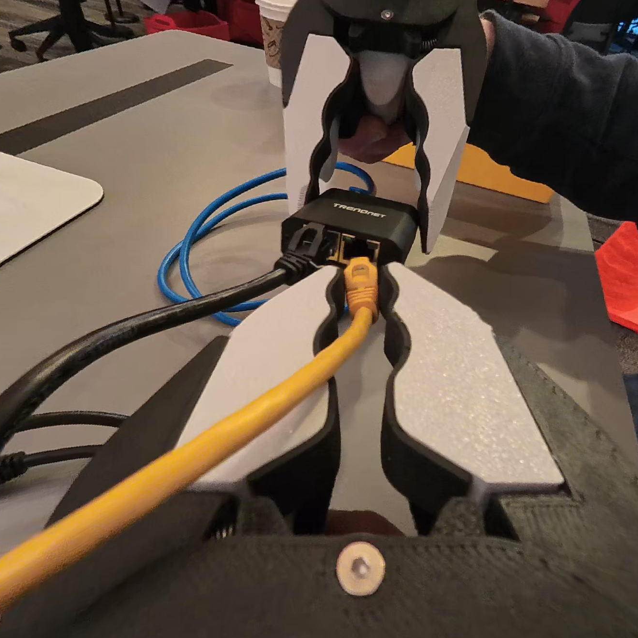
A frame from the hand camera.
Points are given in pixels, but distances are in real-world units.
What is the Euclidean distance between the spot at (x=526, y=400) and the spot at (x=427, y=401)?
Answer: 2.0 centimetres.
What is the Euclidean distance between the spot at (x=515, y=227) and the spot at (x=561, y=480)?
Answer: 38.6 centimetres.
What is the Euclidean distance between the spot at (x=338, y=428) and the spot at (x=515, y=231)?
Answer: 38.1 centimetres.
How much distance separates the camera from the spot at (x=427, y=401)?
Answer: 7.5 centimetres.
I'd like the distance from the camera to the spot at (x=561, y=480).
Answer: 6.0 centimetres.
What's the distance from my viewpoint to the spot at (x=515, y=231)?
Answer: 37.9 centimetres.
